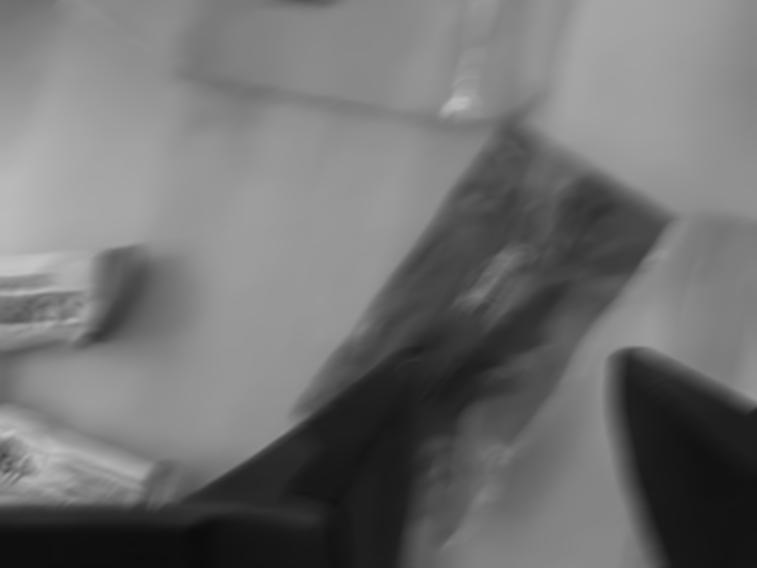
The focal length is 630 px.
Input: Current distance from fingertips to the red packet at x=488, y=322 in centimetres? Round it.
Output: 8 cm
